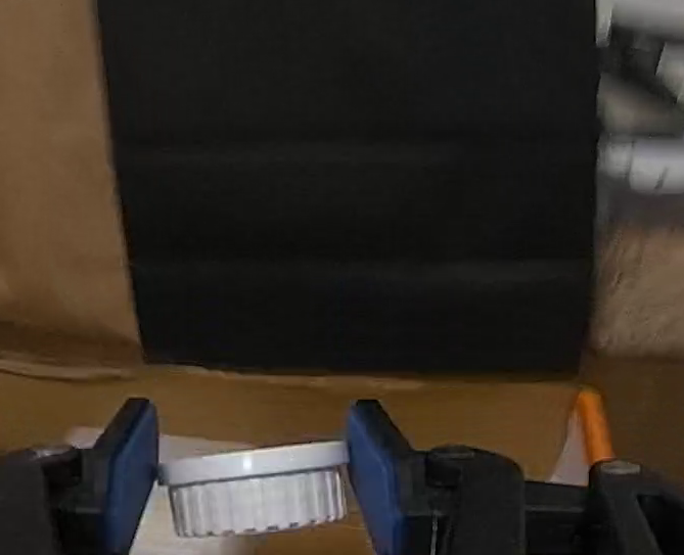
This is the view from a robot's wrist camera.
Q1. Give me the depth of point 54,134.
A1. About 43.6 centimeters

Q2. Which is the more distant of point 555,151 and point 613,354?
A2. Point 613,354

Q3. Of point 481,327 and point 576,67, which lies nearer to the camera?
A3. Point 576,67

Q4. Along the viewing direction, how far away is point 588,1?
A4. About 32.2 centimeters

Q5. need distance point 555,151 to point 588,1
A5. About 7.5 centimeters

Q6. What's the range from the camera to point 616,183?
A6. About 36.4 centimeters

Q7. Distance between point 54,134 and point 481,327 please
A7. About 27.6 centimeters

